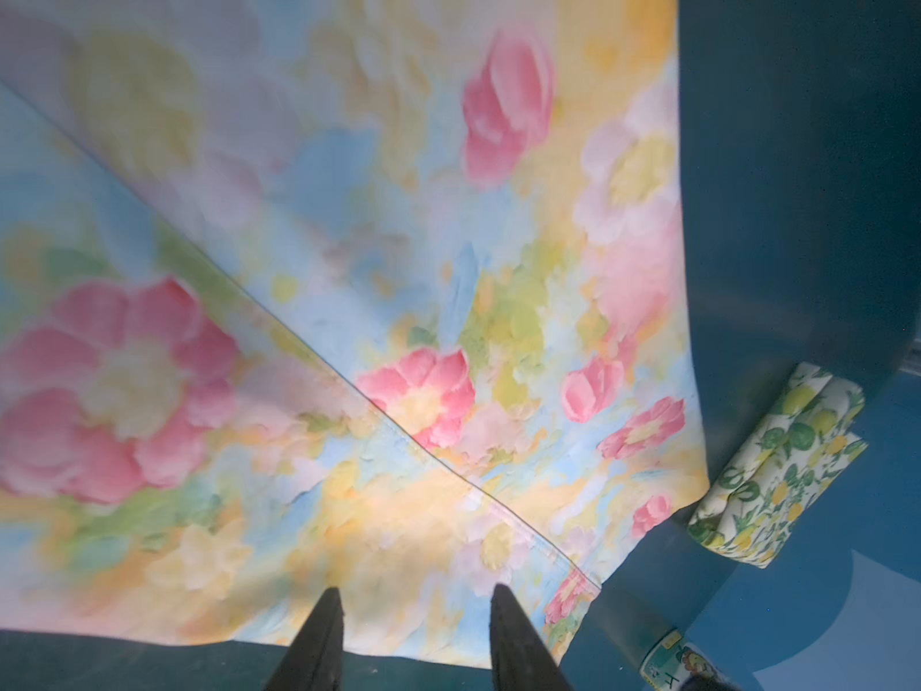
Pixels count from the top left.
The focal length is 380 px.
Input: Which way would a fan aimed from the lemon skirt seen at (x=779, y=473) at the flowered skirt seen at (x=290, y=300) push the air, left or right as seen by the camera?
A) left
B) right
Output: A
Input: If a sensor reports each object's distance from the lens in meters, which reading would be lower, the lemon skirt seen at (x=779, y=473) or the flowered skirt seen at (x=290, y=300)?
A) the flowered skirt
B) the lemon skirt
Output: A
Input: If a hook dragged the flowered skirt seen at (x=290, y=300) horizontally until it reached the nearer side edge of the picture, would it move left or right?
A) left
B) right
Output: A
Input: Would the lemon skirt seen at (x=779, y=473) lead if the lemon skirt seen at (x=779, y=473) and the flowered skirt seen at (x=290, y=300) got reeled in toward the camera together?
A) no
B) yes
Output: A
